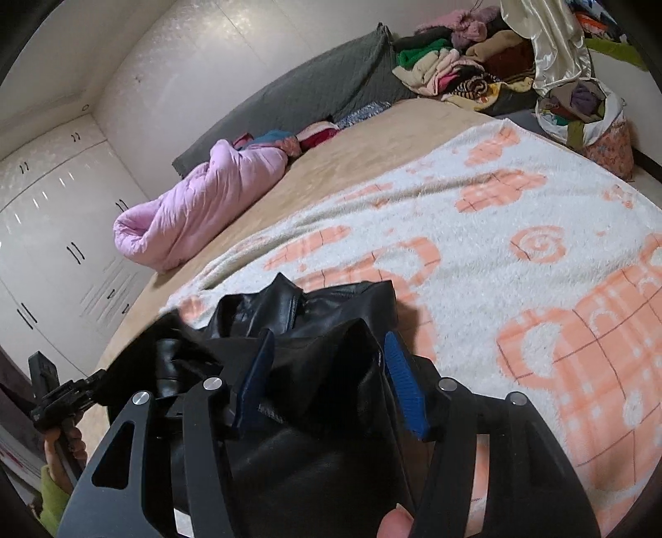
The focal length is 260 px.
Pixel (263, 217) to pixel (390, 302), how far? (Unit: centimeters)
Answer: about 66.6 centimeters
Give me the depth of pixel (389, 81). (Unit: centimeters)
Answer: about 138.4 centimeters
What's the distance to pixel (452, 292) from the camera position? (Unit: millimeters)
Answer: about 223 millimeters
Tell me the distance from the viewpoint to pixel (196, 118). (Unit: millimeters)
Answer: about 1807 millimeters
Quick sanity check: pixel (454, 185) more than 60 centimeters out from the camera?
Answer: no
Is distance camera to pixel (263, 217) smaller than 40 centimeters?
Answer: no
